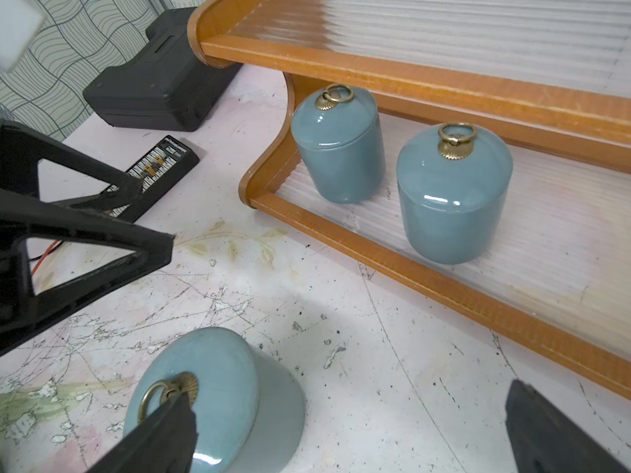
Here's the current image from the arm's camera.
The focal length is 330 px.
Prompt: What's the distance to the lone jar at x=215, y=405 from the camera position? Answer in a sentence.
Response: From where the picture was taken, the lone jar at x=215, y=405 is about 0.182 metres away.

Prompt: i need the depth for the spot at pixel x=475, y=281
Answer in a sentence.
Response: From the lens, the spot at pixel x=475, y=281 is about 0.251 metres away.

Prompt: I want to know how far the spot at pixel x=544, y=381 is from the camera. Answer in a sentence.
Response: The distance between the lens and the spot at pixel x=544, y=381 is 0.210 metres.

Prompt: So how much further back is the spot at pixel x=94, y=325 than the spot at pixel x=223, y=7, then? Answer in a sentence.
Response: Along the optical axis, the spot at pixel x=94, y=325 is offset behind the spot at pixel x=223, y=7 by 0.105 metres.

Prompt: Tell me the distance from the viewpoint to the spot at pixel x=19, y=303. Answer in a sentence.
Response: The spot at pixel x=19, y=303 lies at roughly 0.156 metres from the camera.

Prompt: Checking: how far is the lone jar at x=215, y=405 from the spot at pixel x=475, y=281? Answer in a sentence.
Response: The Euclidean distance from the lone jar at x=215, y=405 to the spot at pixel x=475, y=281 measures 0.199 metres.

Prompt: Work out how far the spot at pixel x=525, y=267 is from the camera's viewpoint. Answer in a sentence.
Response: The z-distance from the camera to the spot at pixel x=525, y=267 is 0.245 metres.

